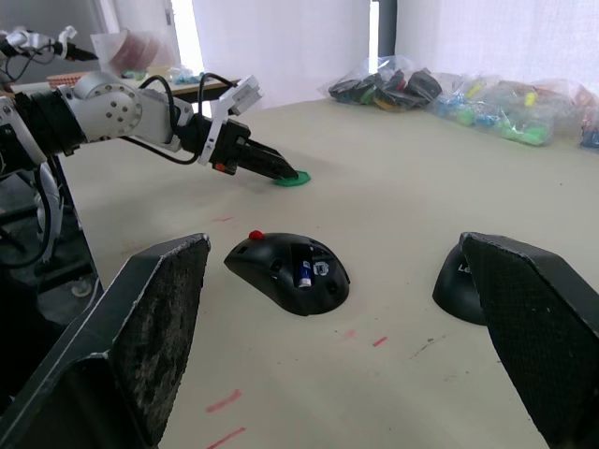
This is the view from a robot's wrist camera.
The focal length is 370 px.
How wide is the Lenovo mouse cover @ (290,267), so I know how far to open the claw?
About 5.8 cm.

Could you estimate how far the Lenovo mouse cover @ (290,267) is from the camera?
About 27.2 cm.

